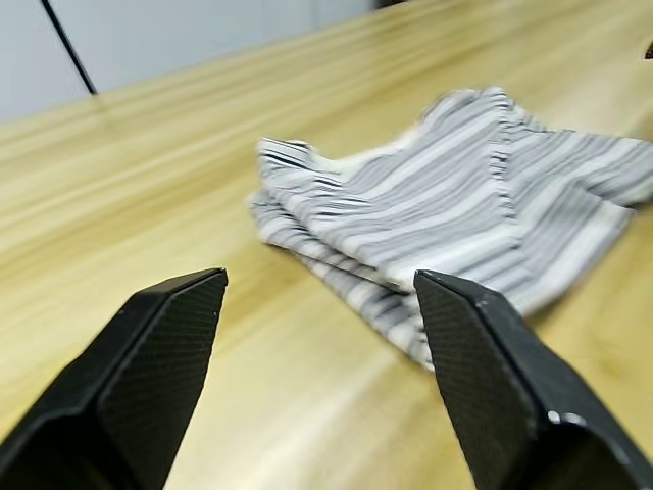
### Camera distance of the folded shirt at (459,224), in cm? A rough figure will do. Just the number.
21

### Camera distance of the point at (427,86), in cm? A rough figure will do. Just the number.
44

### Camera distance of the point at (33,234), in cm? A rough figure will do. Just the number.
28

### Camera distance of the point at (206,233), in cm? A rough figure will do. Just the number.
25

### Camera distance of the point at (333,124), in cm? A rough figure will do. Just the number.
38

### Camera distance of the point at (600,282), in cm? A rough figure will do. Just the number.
17

